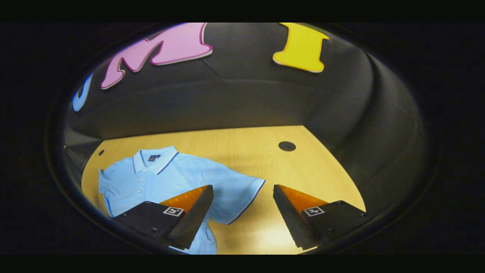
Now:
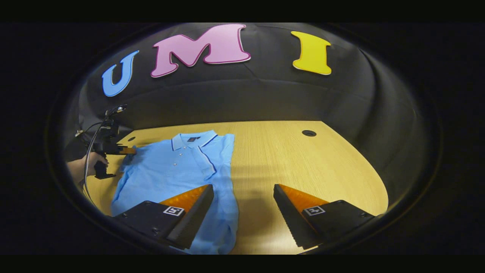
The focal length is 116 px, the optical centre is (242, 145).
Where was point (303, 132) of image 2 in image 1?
[279, 142]
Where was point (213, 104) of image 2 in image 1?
[171, 112]
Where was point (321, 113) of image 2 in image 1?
[303, 116]
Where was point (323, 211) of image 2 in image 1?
on the gripper
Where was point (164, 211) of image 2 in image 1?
on the gripper
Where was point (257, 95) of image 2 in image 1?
[221, 99]
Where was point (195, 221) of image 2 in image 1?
on the gripper
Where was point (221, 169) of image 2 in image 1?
hidden
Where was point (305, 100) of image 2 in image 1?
[284, 103]
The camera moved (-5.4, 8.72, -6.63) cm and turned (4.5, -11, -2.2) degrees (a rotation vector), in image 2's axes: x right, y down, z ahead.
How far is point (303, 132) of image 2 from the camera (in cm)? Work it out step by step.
Match in image 1: (279, 142)
Lens distortion: too large to triangulate
Depth ≈ 39.4 cm
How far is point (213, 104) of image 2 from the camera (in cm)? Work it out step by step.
Match in image 1: (171, 112)
Lens distortion: too large to triangulate
Depth ≈ 44.0 cm
